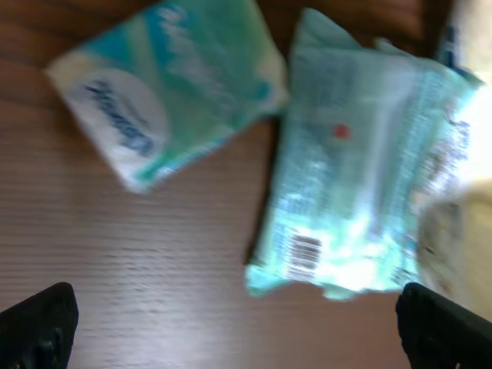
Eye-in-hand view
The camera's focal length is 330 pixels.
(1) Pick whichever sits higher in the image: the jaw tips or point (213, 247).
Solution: Point (213, 247).
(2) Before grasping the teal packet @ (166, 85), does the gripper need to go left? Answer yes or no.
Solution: Yes.
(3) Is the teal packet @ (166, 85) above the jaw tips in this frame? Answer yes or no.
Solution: Yes.
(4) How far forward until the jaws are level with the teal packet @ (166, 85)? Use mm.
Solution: 47mm.
